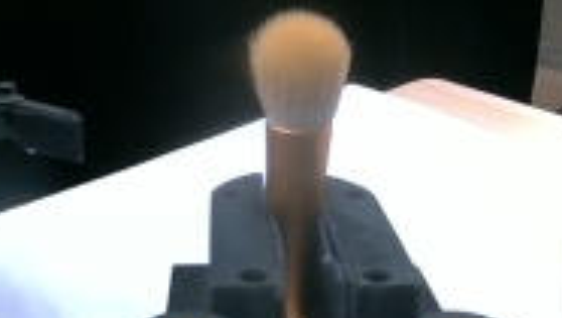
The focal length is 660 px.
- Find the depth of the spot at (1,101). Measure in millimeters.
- 322 mm.
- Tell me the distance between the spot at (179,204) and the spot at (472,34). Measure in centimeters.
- 107.9 cm.
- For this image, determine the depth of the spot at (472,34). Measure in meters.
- 1.433 m.
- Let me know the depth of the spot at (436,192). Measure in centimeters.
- 48.0 cm.
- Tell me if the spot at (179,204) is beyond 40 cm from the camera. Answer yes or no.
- Yes.
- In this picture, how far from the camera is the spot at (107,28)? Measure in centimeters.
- 123.1 cm.
